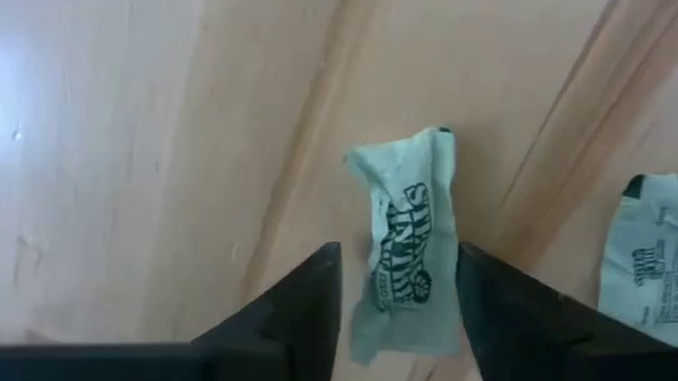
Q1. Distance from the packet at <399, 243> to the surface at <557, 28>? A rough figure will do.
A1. 6 cm.

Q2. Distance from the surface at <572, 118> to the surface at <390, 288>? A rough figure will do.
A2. 6 cm.

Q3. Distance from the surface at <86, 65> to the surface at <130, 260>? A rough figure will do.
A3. 6 cm.

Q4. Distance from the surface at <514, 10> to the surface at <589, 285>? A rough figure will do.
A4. 7 cm.

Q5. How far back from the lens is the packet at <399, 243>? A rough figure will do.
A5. 9 cm.

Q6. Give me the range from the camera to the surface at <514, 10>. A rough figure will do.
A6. 9 cm.

